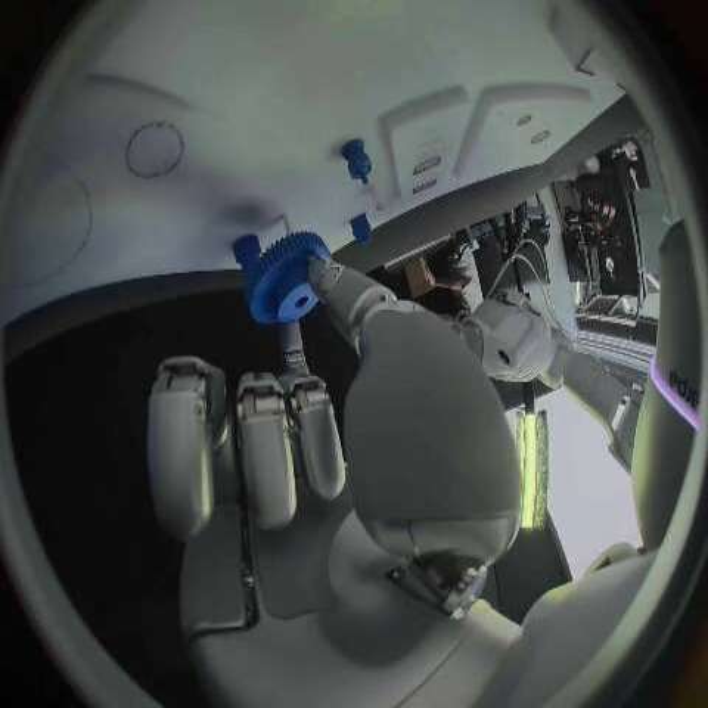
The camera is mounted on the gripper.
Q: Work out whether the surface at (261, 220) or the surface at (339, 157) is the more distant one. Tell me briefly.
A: The surface at (261, 220) is deeper.
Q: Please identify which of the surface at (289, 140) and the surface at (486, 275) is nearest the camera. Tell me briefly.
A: The surface at (289, 140) is the nearer one.
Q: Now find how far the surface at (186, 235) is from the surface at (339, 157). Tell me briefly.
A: 0.105m or so.
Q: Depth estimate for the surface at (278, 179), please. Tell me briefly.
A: 0.099m.
